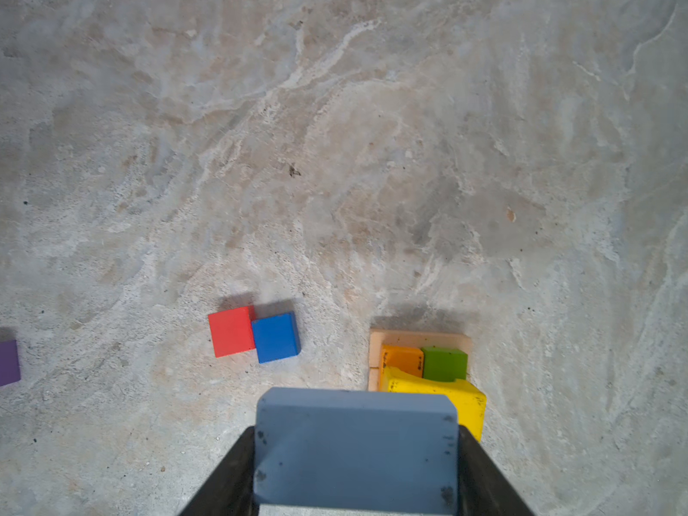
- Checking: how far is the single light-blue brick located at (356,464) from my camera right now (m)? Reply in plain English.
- In this image, the depth of the single light-blue brick located at (356,464) is roughly 0.081 metres.
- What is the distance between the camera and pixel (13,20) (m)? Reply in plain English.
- The estimated depth of pixel (13,20) from the camera is 0.252 metres.
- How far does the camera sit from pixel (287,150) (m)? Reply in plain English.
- In this image, the depth of pixel (287,150) is roughly 0.238 metres.
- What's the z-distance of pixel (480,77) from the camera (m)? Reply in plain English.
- In camera coordinates, pixel (480,77) has a depth of 0.240 metres.
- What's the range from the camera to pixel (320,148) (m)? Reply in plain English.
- Pixel (320,148) is at a depth of 0.238 metres.
